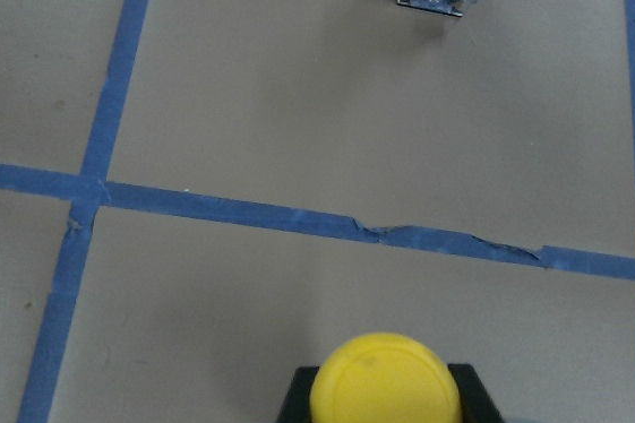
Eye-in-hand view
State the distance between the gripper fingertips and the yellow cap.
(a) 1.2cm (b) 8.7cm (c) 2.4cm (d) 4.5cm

(c)

